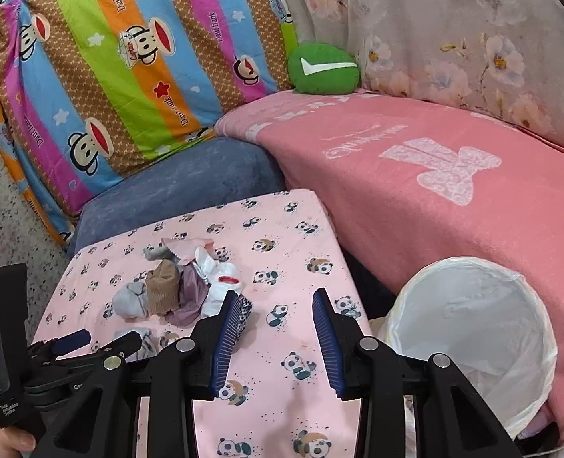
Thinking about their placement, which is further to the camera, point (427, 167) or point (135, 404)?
point (427, 167)

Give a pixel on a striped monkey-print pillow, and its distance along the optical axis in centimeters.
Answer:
(114,77), 62.9 centimeters

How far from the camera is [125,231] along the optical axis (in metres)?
0.594

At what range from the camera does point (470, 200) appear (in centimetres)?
31.2

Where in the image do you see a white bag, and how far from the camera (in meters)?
(473, 330), 0.293 meters

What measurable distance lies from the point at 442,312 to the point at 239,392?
323mm

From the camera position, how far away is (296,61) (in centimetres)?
101.9

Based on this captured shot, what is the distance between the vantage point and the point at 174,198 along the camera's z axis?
672 mm

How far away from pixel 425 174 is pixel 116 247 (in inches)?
26.34

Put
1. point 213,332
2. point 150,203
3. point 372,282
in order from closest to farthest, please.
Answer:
point 213,332 < point 372,282 < point 150,203

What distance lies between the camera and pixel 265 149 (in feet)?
2.568

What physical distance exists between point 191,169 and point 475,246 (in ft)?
2.629

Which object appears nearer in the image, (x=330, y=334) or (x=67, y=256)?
(x=330, y=334)

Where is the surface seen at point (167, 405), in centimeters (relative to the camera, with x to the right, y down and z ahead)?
(-3.1, 4.8, 4.9)

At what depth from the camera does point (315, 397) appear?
7.95 inches

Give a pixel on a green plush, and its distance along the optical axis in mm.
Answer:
[322,69], 995 mm

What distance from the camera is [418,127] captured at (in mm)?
568

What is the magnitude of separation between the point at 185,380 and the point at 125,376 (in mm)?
21

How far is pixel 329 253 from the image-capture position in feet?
1.158

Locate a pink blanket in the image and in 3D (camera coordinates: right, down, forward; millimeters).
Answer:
[434, 177], at (269, -94, 373)

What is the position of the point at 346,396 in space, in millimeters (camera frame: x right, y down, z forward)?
(21, 53, 65)
